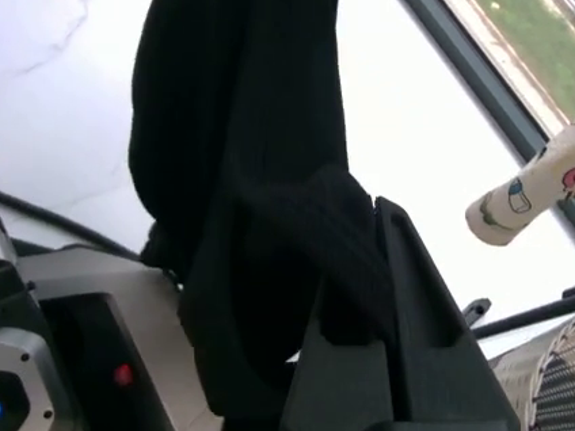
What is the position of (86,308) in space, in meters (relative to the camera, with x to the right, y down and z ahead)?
(-0.281, 0.131, 0.644)

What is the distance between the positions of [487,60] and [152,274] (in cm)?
114.0

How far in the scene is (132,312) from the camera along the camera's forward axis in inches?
25.64

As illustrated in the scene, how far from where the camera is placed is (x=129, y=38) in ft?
3.536

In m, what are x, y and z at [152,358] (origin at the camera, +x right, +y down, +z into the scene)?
(-0.187, 0.200, 0.633)

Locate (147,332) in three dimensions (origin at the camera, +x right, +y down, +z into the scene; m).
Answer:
(-0.198, 0.167, 0.646)

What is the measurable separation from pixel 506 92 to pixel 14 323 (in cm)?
128.5

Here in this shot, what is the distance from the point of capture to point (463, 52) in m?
1.280

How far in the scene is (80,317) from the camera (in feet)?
2.099

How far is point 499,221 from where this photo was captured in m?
0.474

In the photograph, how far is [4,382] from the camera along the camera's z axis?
0.437 metres

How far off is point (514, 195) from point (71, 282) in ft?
1.964

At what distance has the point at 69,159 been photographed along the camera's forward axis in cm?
92.2

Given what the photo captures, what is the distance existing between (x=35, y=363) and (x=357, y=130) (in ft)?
2.962

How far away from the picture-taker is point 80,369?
0.617 meters

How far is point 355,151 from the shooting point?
112.2cm
